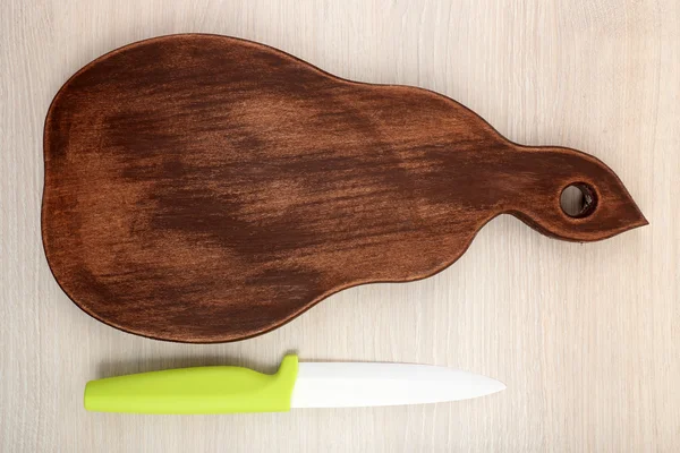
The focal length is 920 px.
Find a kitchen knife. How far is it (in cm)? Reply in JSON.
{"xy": [286, 386], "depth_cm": 52.7}
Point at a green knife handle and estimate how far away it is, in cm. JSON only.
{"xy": [196, 390], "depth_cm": 52.0}
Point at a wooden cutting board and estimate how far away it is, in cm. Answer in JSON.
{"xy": [278, 185], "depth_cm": 52.3}
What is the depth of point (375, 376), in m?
0.54
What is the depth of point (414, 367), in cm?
54.2
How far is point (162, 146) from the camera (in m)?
0.52
